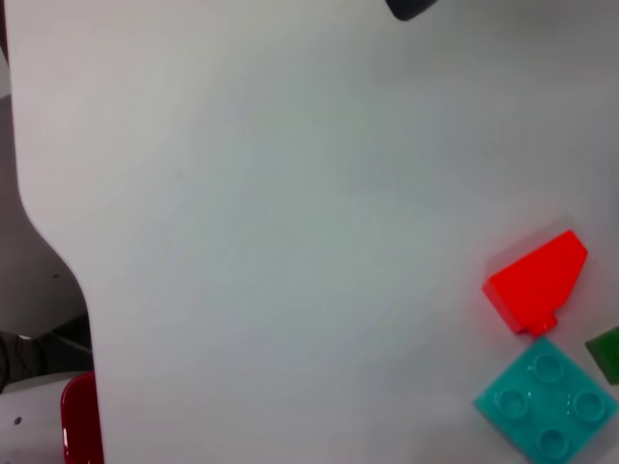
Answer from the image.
the red wedge how wide
Answer in meters. Tell me briefly.
About 0.018 m, judging by the image.

Guess how far the red wedge is from the lens. Answer in meters. Tell me briefly.
The depth is 0.183 m.

real length of the red wedge in meters? Tell me briefly.
I make the red wedge about 0.030 m.

